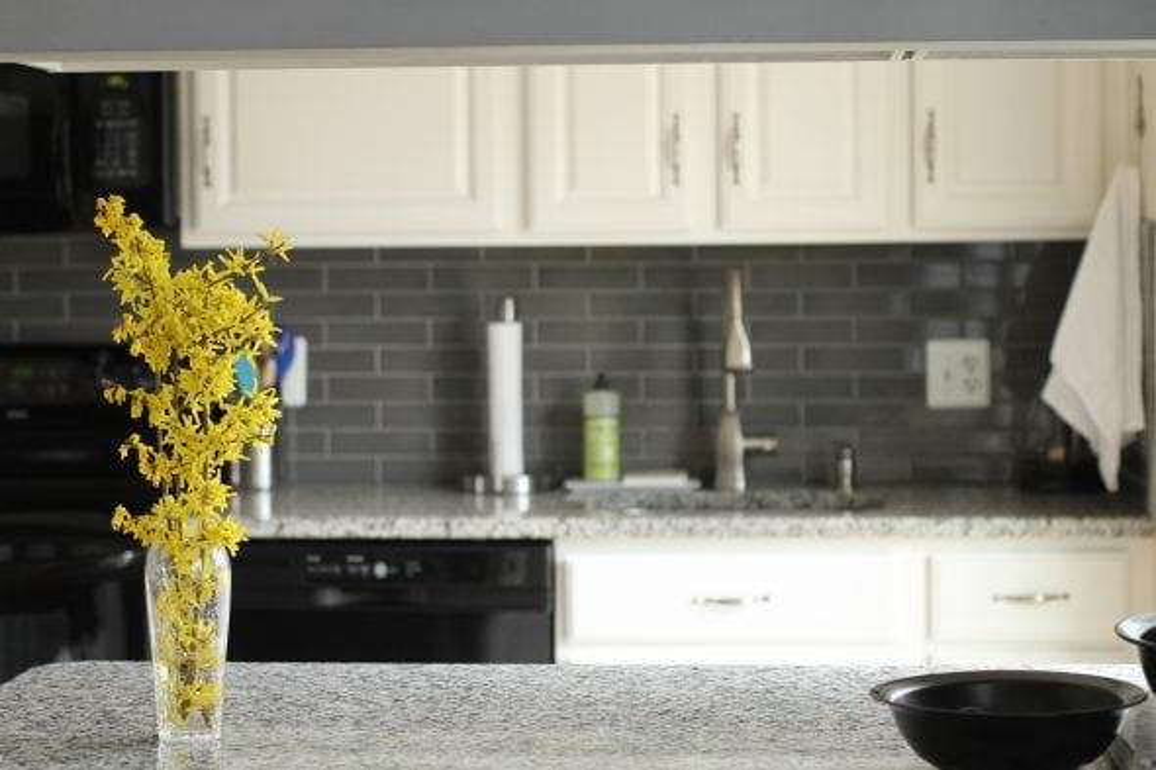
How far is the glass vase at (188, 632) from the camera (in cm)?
201.2
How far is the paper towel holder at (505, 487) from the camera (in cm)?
426.6
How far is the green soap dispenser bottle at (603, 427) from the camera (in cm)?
435.2
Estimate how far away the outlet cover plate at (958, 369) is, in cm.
443.0
